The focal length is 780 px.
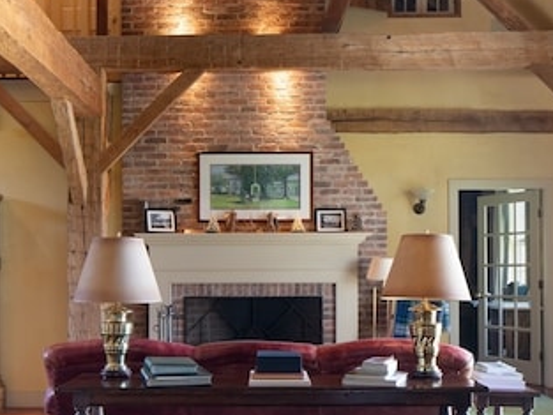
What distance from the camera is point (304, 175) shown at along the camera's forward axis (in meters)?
7.23

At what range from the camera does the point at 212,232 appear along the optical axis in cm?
699

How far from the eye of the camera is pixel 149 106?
6477mm

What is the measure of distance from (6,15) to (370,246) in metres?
4.24

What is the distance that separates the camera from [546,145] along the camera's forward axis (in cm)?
792

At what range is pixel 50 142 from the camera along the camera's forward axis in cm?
676

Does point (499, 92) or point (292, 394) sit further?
point (499, 92)

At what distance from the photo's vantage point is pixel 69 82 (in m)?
5.38

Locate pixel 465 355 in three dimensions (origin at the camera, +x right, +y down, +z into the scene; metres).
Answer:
(0.95, 0.75, 3.92)

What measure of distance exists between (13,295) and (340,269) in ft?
9.93

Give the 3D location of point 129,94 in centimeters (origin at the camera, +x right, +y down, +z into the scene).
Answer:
(-136, -105, 721)

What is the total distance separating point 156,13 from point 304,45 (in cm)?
161

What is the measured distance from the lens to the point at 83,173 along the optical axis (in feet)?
20.5

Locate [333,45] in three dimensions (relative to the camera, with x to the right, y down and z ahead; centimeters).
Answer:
(46, -133, 643)

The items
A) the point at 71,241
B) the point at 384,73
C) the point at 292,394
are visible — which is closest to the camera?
the point at 292,394

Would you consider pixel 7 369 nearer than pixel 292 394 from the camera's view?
No

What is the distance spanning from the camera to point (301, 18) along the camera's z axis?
7.22 metres

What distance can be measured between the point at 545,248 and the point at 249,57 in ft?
12.1

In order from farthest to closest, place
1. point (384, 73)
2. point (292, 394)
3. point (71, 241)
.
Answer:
point (384, 73) → point (71, 241) → point (292, 394)

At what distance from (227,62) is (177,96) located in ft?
1.64

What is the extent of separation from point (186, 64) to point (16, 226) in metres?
2.29

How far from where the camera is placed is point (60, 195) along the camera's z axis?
7.16m

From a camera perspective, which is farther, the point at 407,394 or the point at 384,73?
the point at 384,73
